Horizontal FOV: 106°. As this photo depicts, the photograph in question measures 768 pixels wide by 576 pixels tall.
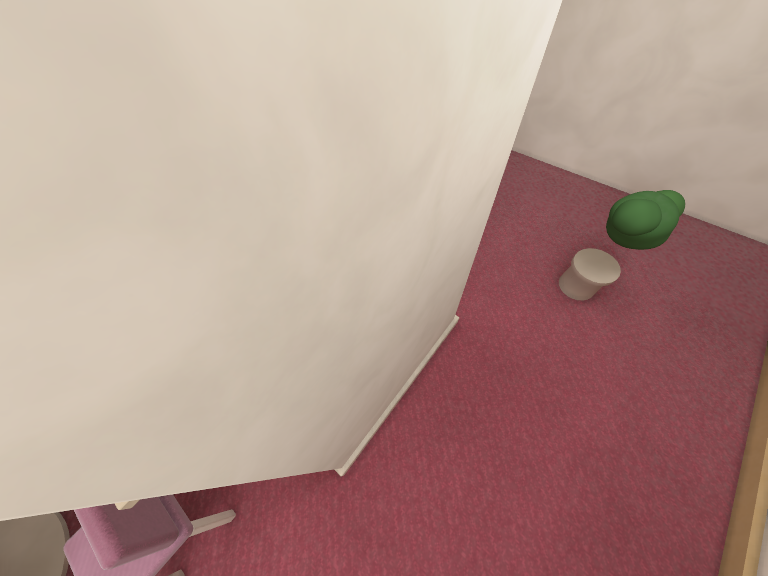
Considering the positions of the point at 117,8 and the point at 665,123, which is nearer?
the point at 117,8

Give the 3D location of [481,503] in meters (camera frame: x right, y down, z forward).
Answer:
(0.584, 1.291, 1.732)

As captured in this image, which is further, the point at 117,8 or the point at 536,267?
the point at 536,267

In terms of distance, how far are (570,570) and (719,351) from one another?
184.2cm

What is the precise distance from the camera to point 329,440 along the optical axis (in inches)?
46.37

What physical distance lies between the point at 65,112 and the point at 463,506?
220.6 centimetres

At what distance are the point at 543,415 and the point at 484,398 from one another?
0.388 meters

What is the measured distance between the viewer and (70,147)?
0.192 meters

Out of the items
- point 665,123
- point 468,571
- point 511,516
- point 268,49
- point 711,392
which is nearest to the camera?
point 268,49

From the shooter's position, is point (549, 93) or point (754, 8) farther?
point (549, 93)

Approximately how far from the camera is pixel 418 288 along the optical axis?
1025 mm

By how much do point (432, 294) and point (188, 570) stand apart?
2.126 metres

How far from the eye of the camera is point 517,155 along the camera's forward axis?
3312 mm

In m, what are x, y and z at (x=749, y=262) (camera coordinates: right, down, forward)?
(3.066, -0.214, 2.425)

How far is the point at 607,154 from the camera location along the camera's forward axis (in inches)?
109.91

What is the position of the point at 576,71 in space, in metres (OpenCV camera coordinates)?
(1.672, -1.880, 2.511)

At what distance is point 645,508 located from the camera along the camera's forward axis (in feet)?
5.480

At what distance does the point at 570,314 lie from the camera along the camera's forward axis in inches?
90.49

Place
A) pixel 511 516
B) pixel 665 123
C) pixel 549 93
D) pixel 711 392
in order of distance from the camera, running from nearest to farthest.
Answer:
pixel 511 516
pixel 711 392
pixel 665 123
pixel 549 93

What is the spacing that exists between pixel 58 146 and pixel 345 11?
273 mm

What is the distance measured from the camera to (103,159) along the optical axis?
208 millimetres

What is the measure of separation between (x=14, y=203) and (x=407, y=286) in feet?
2.606

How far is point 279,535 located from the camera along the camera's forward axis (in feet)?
5.641
